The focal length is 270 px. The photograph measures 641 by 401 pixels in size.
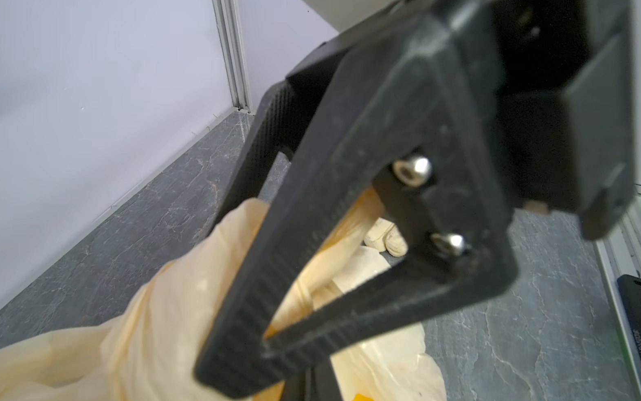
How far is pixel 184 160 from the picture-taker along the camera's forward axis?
0.528 m

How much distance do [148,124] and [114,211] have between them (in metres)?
0.158

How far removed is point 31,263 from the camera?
1.199 ft

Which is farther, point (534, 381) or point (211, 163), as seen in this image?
point (211, 163)

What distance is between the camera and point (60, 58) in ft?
1.151

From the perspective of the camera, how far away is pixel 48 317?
0.319 m

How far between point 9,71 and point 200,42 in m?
0.325

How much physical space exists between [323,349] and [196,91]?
631 millimetres

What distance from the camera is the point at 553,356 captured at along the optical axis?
32.2 centimetres

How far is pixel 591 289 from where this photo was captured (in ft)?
1.253

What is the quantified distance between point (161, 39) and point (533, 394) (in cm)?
70.5

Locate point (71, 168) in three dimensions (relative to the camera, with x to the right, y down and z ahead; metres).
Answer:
(-0.372, -0.044, 0.388)

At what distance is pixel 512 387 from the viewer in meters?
0.299

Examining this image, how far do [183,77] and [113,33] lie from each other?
5.61 inches

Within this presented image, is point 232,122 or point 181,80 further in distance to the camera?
point 232,122

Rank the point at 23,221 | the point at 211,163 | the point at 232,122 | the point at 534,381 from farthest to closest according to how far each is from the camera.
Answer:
the point at 232,122 → the point at 211,163 → the point at 23,221 → the point at 534,381

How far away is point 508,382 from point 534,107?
0.358 metres

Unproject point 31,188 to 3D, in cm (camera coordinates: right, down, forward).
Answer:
(-39.2, -1.5, 34.9)

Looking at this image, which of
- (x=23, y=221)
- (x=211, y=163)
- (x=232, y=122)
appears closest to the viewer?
(x=23, y=221)

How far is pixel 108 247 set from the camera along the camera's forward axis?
38.9 centimetres

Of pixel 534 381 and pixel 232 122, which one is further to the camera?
pixel 232 122

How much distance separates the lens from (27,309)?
1.065ft

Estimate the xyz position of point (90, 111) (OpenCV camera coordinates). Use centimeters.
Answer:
(-34.8, -12.5, 39.8)
